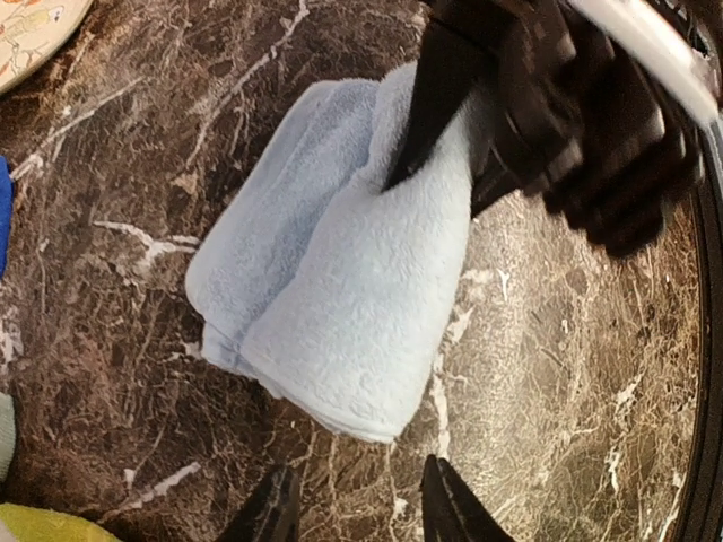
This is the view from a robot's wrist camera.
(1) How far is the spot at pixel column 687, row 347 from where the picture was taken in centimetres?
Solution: 19.9
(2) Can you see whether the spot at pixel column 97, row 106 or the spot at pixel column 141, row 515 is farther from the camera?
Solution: spot at pixel column 97, row 106
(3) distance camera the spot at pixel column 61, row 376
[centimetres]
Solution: 16.7
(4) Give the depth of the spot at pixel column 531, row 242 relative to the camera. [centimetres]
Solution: 20.6
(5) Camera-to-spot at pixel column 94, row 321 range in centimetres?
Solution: 17.6
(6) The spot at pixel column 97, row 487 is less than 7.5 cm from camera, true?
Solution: no
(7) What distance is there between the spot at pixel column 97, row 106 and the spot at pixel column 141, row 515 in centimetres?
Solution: 25.2
